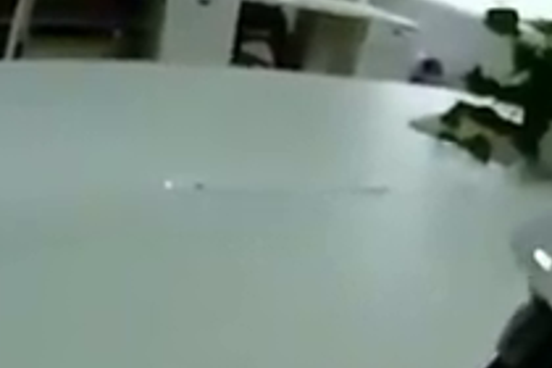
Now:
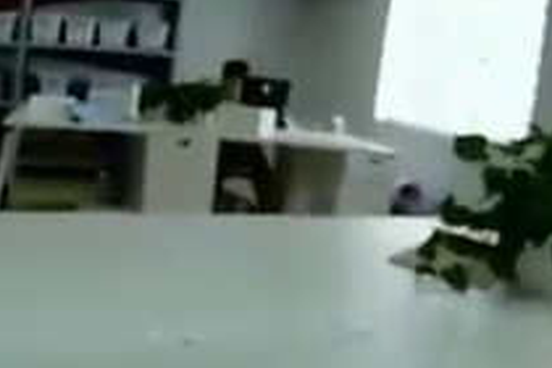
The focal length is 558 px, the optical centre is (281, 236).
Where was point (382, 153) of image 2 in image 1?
[405, 25]
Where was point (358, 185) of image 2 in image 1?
[379, 52]
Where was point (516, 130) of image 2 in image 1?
[549, 10]
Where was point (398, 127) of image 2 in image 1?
[423, 2]
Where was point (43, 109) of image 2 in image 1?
out of view
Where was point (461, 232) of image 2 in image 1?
[486, 104]
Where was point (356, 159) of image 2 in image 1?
[378, 28]
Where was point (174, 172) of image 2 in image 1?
[193, 28]
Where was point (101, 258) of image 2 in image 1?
[116, 104]
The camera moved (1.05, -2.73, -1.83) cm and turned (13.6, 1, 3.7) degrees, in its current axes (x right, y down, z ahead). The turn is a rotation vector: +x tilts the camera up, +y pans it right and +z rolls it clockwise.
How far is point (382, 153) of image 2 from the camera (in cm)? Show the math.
In image 1: (405, 25)
Lens distortion: too large to triangulate
Depth by eye ≈ 337.3 cm
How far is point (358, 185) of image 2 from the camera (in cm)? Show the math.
In image 1: (379, 52)
Lens distortion: too large to triangulate
Depth by eye ≈ 341.3 cm
